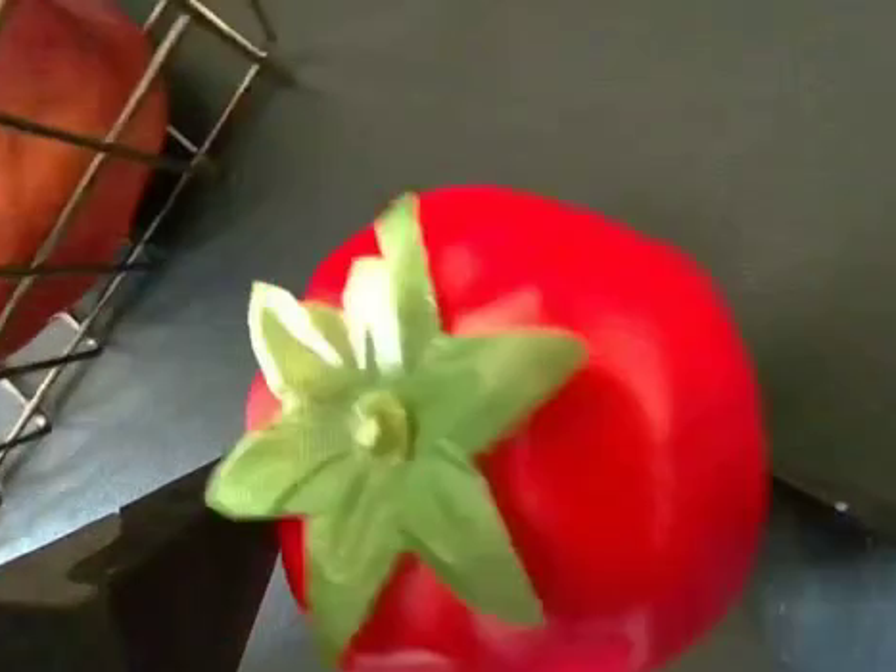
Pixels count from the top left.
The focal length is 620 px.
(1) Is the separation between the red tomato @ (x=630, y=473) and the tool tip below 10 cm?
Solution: Yep
